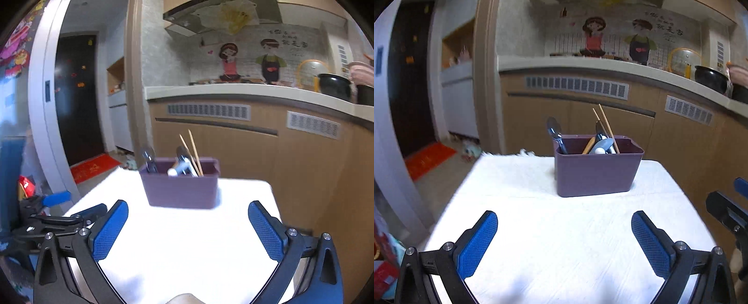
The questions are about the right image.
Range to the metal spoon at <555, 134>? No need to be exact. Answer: Depth: 329 mm.
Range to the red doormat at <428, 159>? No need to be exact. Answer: Depth: 1398 mm.
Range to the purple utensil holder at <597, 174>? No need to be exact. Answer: Depth: 310 mm.
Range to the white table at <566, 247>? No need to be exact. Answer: Depth: 223 mm.
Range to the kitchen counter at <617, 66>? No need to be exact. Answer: Depth: 628 mm.
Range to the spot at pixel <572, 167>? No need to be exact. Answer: Depth: 294 mm.
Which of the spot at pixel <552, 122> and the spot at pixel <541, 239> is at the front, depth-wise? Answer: Should be the spot at pixel <541, 239>.
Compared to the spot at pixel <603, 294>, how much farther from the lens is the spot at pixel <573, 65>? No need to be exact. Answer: It's 562 mm deeper.
